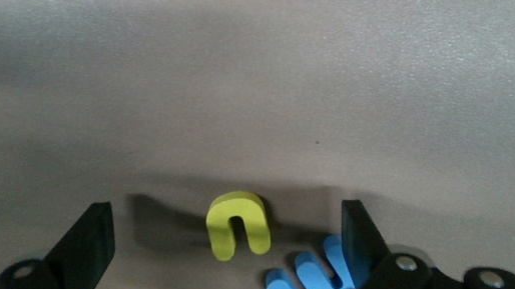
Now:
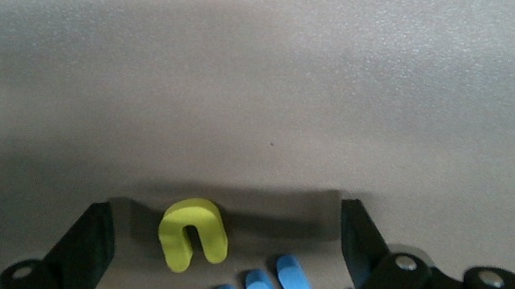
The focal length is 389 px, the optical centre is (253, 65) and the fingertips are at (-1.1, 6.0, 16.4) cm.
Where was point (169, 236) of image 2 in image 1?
[216, 226]
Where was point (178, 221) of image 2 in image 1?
[225, 212]
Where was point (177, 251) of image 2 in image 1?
[223, 241]
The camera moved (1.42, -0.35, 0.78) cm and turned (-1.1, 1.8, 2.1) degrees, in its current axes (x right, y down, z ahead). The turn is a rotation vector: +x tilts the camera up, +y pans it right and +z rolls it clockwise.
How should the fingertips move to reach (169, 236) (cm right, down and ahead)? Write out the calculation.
Same point in image 1: (216, 226)
Lens distortion: small
Corrected for the turn = (216, 226) rotated by (1.1, -1.8, -2.1) degrees = (210, 219)
Parallax in x = 210 − 169 = 41 px
Pixels from centre = 210 − 253 = -43 px
Depth = (focal length × move right − pixels from centre × move ahead) ÷ parallax = (389 × 1.42 − (-43) × 0.78) ÷ 41 = (552.38 − (-33.54)) ÷ 41 = 585.92 ÷ 41 = 14.3 cm
Right of the camera = (x − centre x) × depth ÷ focal length = (169 − 253) × 14.3 ÷ 389 = -3.1 cm
Down from the camera = (y − centre y) × depth ÷ focal length = (236 − 65) × 14.3 ÷ 389 = 6.3 cm
From the fingertips = (right, down, depth) − fingertips = (-3.1, 6.3, 14.3) − (-1.1, 6.0, 16.4) = (-2.0, 0.3, -2.1) cm
Between the fingers? maybe
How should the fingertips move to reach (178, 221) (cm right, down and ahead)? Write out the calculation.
Same point in image 1: (225, 212)
Lens distortion: small
Corrected for the turn = (225, 212) rotated by (1.1, -1.8, -2.1) degrees = (218, 205)
Parallax in x = 218 − 178 = 40 px
Pixels from centre = 218 − 253 = -35 px
Depth = (focal length × move right − pixels from centre × move ahead) ÷ parallax = (389 × 1.42 − (-35) × 0.78) ÷ 40 = (552.38 − (-27.3)) ÷ 40 = 579.68 ÷ 40 = 14.5 cm
Right of the camera = (x − centre x) × depth ÷ focal length = (178 − 253) × 14.5 ÷ 389 = -2.8 cm
Down from the camera = (y − centre y) × depth ÷ focal length = (221 − 65) × 14.5 ÷ 389 = 5.8 cm
From the fingertips = (right, down, depth) − fingertips = (-2.8, 5.8, 14.5) − (-1.1, 6.0, 16.4) = (-1.7, -0.2, -1.9) cm
Between the fingers? yes
